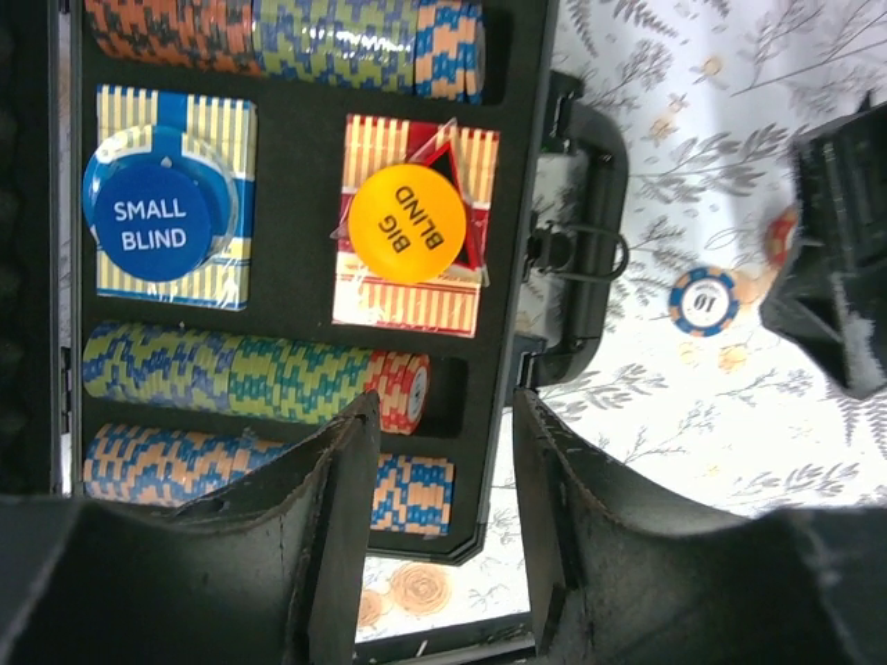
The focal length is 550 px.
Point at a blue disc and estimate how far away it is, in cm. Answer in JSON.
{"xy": [153, 215], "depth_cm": 22.3}
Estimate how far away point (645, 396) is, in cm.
32.0
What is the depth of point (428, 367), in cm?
26.9
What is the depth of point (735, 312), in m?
0.310
